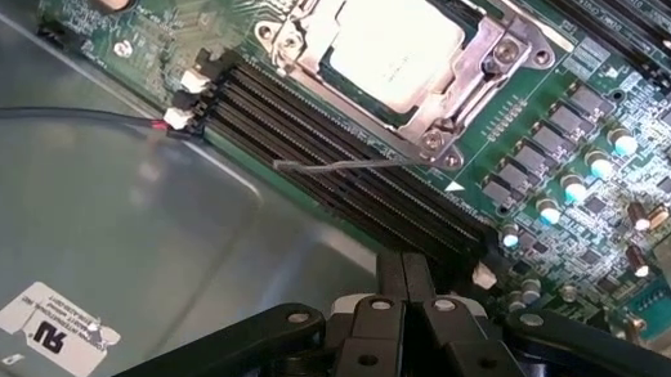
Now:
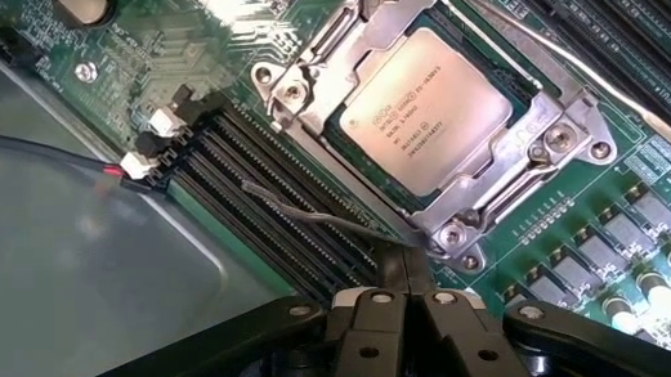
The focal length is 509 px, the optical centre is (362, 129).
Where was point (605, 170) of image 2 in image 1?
[548, 73]
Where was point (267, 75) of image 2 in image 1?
[267, 31]
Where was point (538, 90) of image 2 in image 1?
[483, 16]
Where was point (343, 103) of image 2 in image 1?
[330, 46]
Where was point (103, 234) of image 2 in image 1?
[158, 178]
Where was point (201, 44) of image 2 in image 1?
[211, 13]
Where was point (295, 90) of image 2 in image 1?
[291, 41]
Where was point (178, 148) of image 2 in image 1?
[206, 100]
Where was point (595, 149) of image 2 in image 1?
[538, 57]
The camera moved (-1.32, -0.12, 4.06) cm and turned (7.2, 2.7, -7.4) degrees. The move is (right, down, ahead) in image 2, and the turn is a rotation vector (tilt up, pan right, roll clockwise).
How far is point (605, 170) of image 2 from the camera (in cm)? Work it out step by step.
Match in image 1: (548, 73)
Lens distortion: small
Corrected for the turn = (548, 73) rotated by (-7.2, -2.7, 7.4) degrees = (522, 160)
Disparity in x = 522 - 605 = -83 px
Pixels from centre = 522 - 362 = 160 px
Depth = (focal length * move right - pixels from centre * move ahead) / disparity = (509 * (-1.32) - 160 * 4.06) / (-83) = (-671.88 - 649.6) / (-83) = -1321.48 / (-83) = 15.9 cm
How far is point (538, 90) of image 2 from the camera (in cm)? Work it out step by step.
Match in image 1: (483, 16)
Lens distortion: small
Corrected for the turn = (483, 16) rotated by (-7.2, -2.7, 7.4) degrees = (465, 97)
Disparity in x = 465 - 538 = -73 px
Pixels from centre = 465 - 362 = 103 px
Depth = (focal length * move right - pixels from centre * move ahead) / disparity = (509 * (-1.32) - 103 * 4.06) / (-73) = (-671.88 - 418.18) / (-73) = -1090.06 / (-73) = 14.9 cm
